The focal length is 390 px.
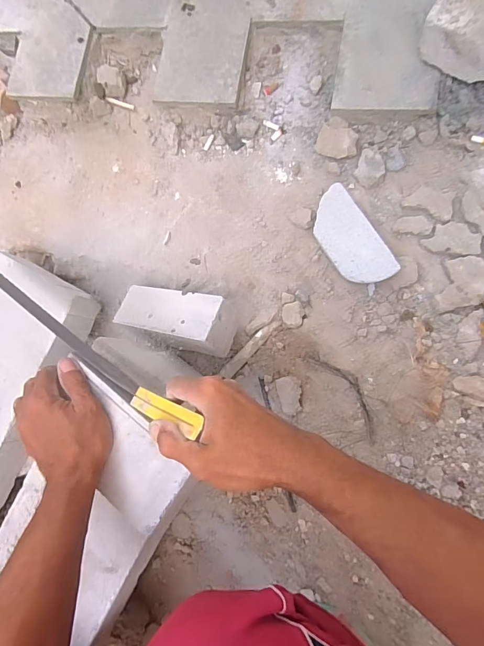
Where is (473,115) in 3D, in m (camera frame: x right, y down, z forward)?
(0.333, -0.297, 0.562)

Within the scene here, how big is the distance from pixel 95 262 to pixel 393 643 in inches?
28.33

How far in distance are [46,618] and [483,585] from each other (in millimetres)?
312

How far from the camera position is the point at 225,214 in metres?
0.650

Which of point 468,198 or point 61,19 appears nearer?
point 468,198

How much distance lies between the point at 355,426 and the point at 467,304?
0.739 feet

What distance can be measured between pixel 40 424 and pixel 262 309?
13.80 inches

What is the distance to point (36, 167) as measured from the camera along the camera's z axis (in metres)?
0.751

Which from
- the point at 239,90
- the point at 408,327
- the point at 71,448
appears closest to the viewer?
the point at 71,448

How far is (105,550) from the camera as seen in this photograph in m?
0.489

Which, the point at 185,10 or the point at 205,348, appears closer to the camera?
the point at 205,348

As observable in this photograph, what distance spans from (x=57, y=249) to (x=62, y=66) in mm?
326

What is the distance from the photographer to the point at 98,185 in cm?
71.5

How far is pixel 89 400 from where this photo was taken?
41.3 cm

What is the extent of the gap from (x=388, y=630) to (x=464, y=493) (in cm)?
20.1

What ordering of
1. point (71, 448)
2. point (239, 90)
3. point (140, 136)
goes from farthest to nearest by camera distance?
point (140, 136) > point (239, 90) > point (71, 448)

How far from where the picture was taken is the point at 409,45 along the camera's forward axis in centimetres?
57.0

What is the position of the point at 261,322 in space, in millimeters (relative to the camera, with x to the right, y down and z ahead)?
(31, -1, 624)

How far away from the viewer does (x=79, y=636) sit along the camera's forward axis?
48.8 cm

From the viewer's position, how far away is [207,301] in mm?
557

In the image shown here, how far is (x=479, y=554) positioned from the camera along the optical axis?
0.855 feet

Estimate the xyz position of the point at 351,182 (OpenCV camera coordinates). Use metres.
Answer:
(0.168, -0.216, 0.604)

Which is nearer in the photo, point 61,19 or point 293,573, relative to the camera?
point 293,573
